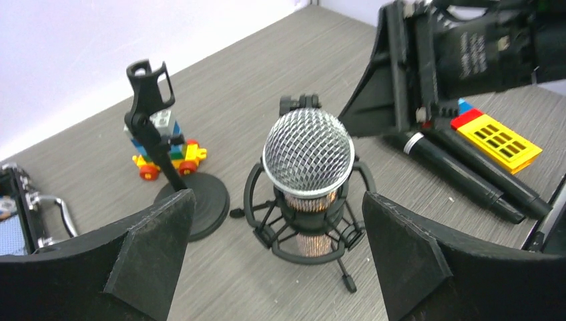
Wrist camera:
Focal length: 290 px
[request] Should the photographer's focus distance for the microphone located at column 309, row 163 be set farther or nearer compared with that for the yellow block located at column 510, row 150?
[reply] nearer
[request] Pulled directly away from the camera, would the microphone lead the way ahead of the yellow block located at column 510, row 150?
[reply] no
[request] To start with the rightmost of the two items in the image, which should the arm pick up, the yellow block located at column 510, row 150 or the microphone?
[reply] the yellow block
[request] Pulling the yellow block located at column 510, row 150 toward the side edge of the photo it's farthest from: right or left?
[reply] left
